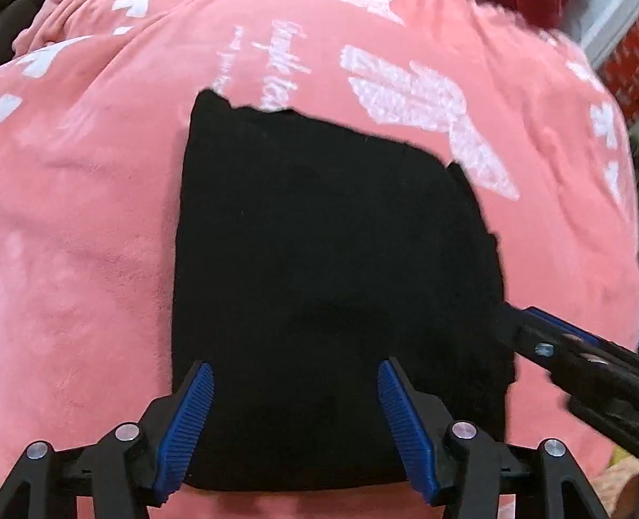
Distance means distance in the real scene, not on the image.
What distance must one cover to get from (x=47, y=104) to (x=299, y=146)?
0.311 meters

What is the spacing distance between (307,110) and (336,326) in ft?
0.686

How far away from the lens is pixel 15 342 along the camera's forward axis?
14.7cm

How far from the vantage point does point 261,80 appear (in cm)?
30.0

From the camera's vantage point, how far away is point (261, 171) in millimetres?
215

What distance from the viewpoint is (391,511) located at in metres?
0.169

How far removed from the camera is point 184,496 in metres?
0.142

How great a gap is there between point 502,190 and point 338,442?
32.6cm

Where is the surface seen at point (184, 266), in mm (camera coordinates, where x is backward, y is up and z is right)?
(-184, -3, -79)

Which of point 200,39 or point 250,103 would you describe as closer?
point 250,103

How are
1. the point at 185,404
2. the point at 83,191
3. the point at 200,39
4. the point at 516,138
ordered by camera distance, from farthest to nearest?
the point at 516,138
the point at 200,39
the point at 83,191
the point at 185,404

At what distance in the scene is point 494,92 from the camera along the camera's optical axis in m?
0.643

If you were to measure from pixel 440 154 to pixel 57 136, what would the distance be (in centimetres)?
38.8

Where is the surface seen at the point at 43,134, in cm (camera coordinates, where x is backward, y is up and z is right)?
(-23.2, 13.6, -27.5)

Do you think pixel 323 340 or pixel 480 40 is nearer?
pixel 323 340

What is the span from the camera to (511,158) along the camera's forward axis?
0.415 m

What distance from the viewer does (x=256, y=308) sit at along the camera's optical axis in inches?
7.03

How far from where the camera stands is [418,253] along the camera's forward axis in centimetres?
22.7

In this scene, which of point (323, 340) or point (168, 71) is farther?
point (168, 71)

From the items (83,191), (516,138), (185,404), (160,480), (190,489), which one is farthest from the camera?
(516,138)

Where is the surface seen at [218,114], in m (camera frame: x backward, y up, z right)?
(-0.232, 0.114, -0.077)

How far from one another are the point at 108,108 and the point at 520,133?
71.8 centimetres

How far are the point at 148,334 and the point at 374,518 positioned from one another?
18.7cm
